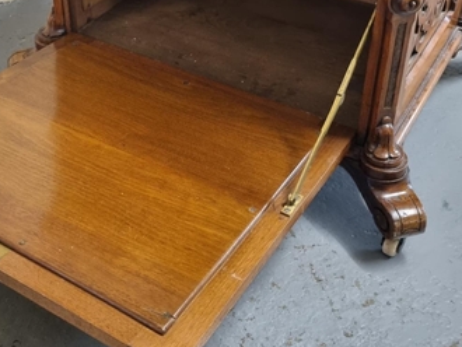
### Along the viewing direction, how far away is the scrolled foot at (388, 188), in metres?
1.69 m

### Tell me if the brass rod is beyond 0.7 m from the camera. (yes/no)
Yes

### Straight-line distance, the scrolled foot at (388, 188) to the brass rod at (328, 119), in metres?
0.15 m

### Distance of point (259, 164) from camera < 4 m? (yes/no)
Yes

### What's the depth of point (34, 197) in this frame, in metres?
1.53 m

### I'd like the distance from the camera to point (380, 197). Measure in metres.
1.68 m

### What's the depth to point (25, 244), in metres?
1.47 m

